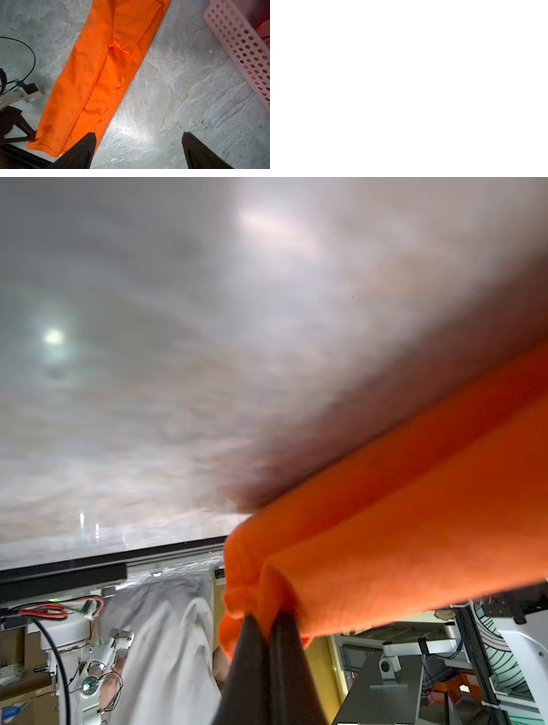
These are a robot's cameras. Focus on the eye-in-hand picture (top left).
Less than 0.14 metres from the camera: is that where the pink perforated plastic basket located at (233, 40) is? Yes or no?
No.
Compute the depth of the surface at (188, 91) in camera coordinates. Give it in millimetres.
270 millimetres.
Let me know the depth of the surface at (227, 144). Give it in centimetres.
Roughly 27.1 centimetres from the viewpoint.
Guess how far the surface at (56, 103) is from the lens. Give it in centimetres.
29.3 centimetres or so.
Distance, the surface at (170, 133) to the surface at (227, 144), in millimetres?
Around 162 millimetres.
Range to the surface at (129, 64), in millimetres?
Close to 276 millimetres.
